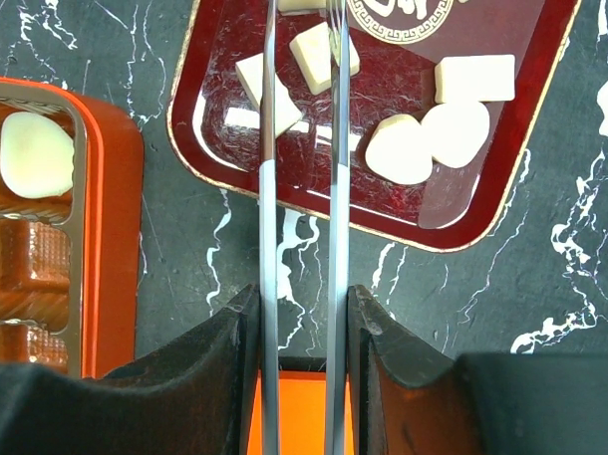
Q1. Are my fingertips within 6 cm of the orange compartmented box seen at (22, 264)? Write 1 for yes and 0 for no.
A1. 0

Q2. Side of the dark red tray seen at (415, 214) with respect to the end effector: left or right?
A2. Right

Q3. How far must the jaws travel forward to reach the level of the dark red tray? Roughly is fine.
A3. 8 cm

